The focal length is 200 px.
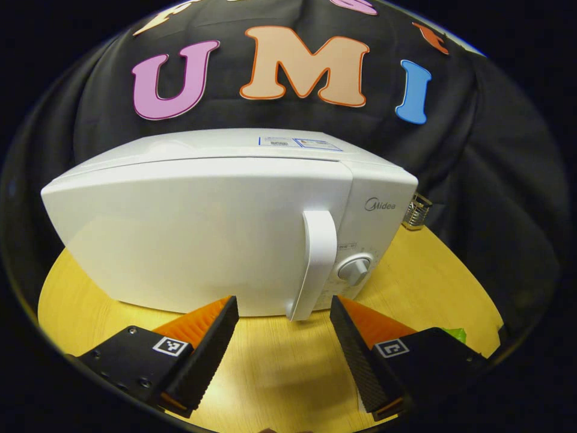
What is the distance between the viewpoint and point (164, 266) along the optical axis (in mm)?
160

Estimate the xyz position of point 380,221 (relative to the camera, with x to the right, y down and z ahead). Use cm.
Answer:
(8.3, 0.5, 16.0)

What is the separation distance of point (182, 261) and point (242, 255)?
0.200 feet

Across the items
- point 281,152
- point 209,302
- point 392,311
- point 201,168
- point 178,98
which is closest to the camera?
point 201,168

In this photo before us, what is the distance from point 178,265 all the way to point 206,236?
0.190 ft

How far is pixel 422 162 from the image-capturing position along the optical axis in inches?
22.77

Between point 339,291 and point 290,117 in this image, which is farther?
point 290,117

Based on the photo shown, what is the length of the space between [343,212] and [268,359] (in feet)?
0.78

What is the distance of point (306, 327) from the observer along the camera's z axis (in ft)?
0.80

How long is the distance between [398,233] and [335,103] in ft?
1.51

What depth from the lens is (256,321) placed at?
24.5cm

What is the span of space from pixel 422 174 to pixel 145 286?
2.885ft

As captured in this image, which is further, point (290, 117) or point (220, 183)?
point (290, 117)

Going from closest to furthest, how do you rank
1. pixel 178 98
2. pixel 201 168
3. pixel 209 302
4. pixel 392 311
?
1. pixel 201 168
2. pixel 209 302
3. pixel 392 311
4. pixel 178 98

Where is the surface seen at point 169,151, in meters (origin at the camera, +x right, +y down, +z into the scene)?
(-0.109, -0.069, 0.144)

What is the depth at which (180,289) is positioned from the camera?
18.4cm

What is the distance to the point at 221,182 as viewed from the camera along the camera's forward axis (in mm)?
120

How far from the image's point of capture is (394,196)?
146mm

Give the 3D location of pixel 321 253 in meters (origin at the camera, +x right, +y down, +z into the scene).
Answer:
(0.023, 0.029, 0.128)

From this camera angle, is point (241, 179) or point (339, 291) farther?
point (339, 291)

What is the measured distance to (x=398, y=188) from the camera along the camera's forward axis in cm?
14.2

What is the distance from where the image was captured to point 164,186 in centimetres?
11.3

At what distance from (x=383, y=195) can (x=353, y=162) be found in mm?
41
